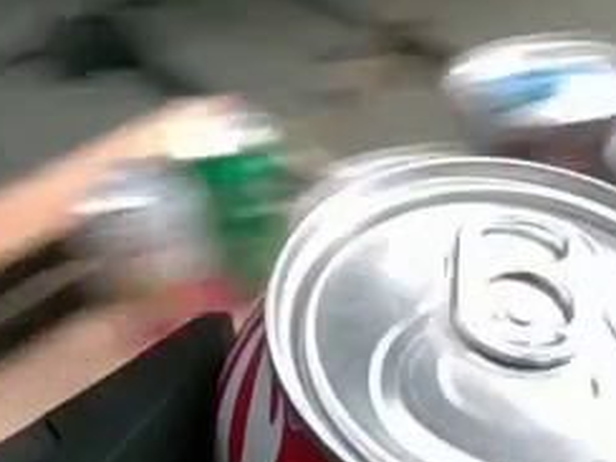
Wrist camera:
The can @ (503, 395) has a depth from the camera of 0.08 m.
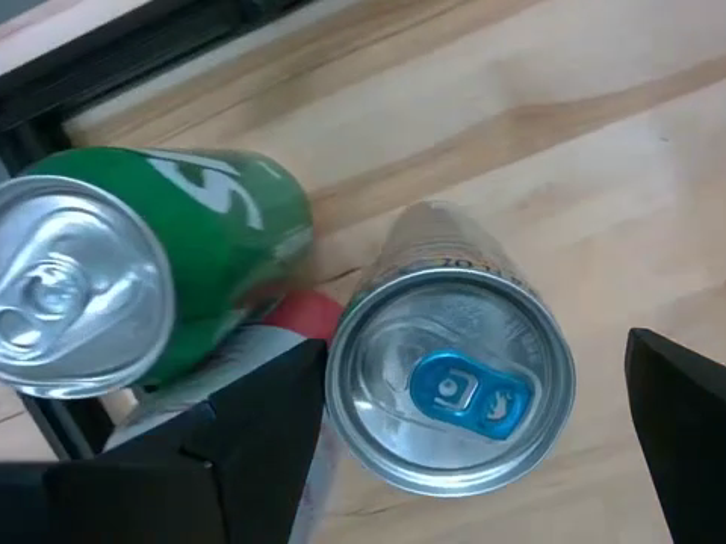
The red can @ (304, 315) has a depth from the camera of 0.20 m.
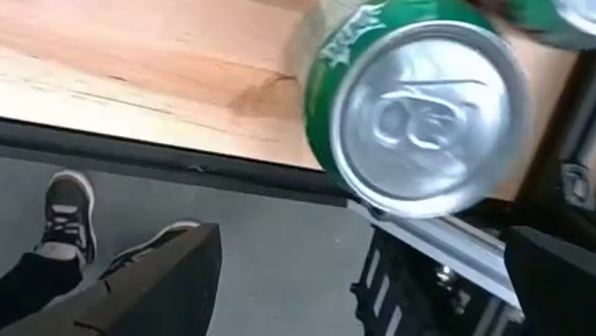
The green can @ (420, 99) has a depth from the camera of 0.12 m.
